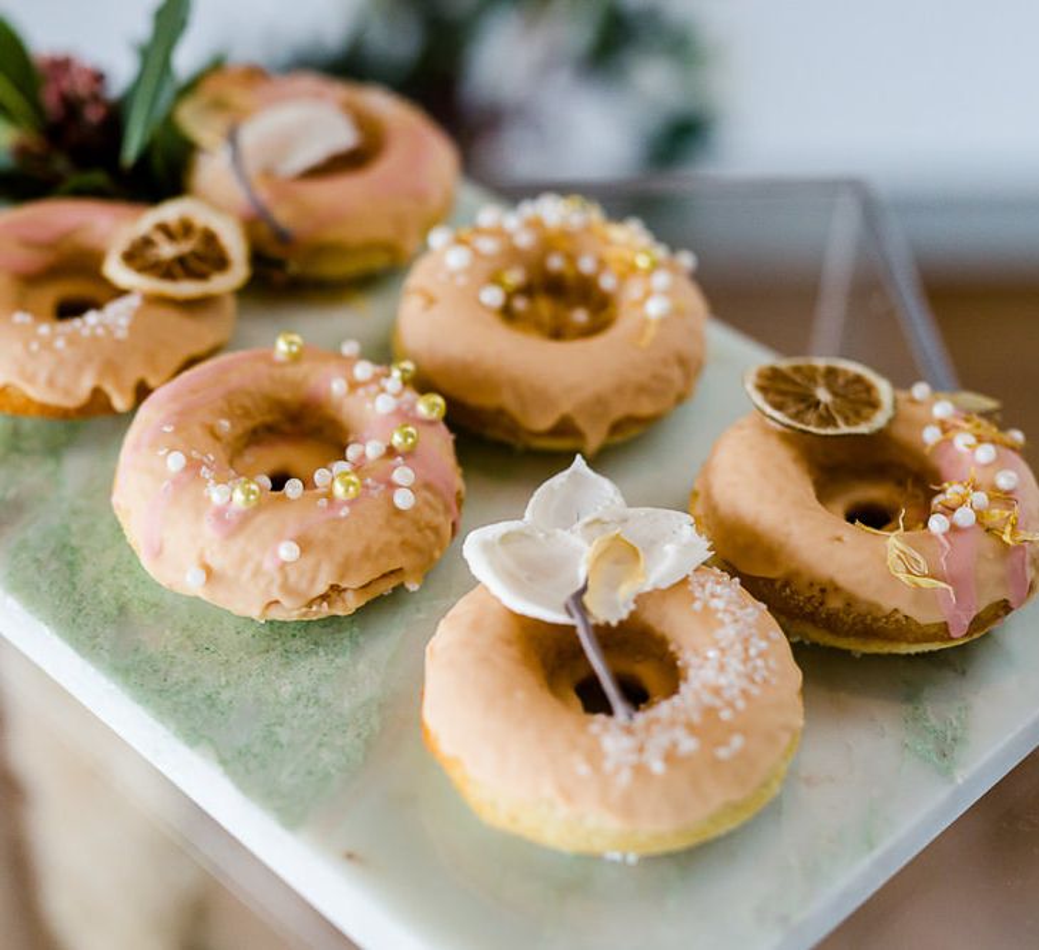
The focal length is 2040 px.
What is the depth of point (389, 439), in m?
0.45
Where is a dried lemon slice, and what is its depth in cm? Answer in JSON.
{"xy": [180, 252], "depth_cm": 50.4}
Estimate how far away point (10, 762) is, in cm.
44.2
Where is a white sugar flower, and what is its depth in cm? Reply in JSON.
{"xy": [582, 550], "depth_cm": 41.7}
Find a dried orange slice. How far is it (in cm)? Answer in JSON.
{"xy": [821, 395], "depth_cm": 46.5}
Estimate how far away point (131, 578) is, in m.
0.46
